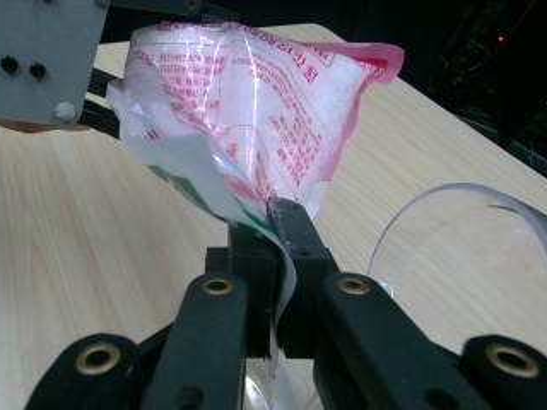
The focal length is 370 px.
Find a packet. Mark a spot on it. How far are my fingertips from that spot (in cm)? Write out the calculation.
Where the fingertips would meet: pixel (259, 233), depth ≈ 11.2 cm
Packet: pixel (216, 89), depth ≈ 13.3 cm
Forward = object depth − fingertip depth = 13.3 − 11.2 = 2.1 cm
Right of the fingertips ≈ -1.4 cm
Down from the fingertips ≈ -5.0 cm
Distance = √(forward² + right² + down²) = √(2.1² + (-1.4)² + (-5.0)²) = 5.6 cm
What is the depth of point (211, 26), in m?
0.158
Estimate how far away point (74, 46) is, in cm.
10.5
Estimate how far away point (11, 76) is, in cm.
10.1
